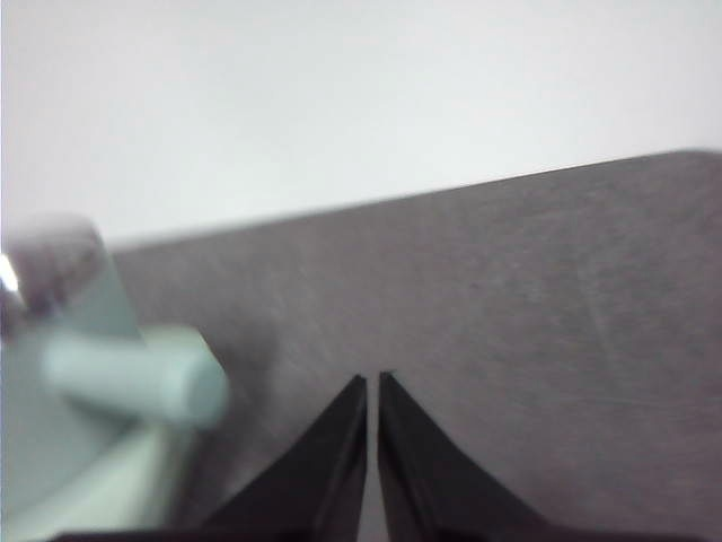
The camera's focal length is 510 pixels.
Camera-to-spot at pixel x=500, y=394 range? 13.1 inches
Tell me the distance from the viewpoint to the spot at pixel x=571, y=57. 25.7 inches
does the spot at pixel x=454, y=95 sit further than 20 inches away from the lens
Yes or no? yes
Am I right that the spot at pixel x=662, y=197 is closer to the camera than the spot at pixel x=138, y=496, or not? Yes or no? no
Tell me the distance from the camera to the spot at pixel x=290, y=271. 22.3 inches
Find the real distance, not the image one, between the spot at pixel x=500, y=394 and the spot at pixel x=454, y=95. 18.2 inches
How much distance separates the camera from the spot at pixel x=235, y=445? 13.2 inches
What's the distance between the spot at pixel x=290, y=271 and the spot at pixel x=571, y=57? 17.7 inches
